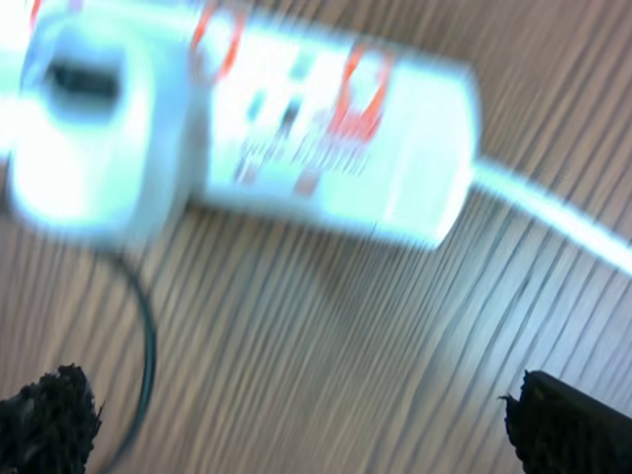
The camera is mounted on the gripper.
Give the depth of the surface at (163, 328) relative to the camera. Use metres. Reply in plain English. From the lens, the surface at (163, 328) is about 0.198 metres away.
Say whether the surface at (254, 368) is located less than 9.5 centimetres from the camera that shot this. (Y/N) N.
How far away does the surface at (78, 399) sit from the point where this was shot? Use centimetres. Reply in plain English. The range from the camera to the surface at (78, 399) is 8.7 centimetres.
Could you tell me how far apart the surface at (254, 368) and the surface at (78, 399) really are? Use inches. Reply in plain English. The distance from the surface at (254, 368) to the surface at (78, 399) is 4.8 inches.
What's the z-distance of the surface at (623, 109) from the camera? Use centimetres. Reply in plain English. The camera sees the surface at (623, 109) at a depth of 18.6 centimetres.
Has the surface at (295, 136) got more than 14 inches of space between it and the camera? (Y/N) N.
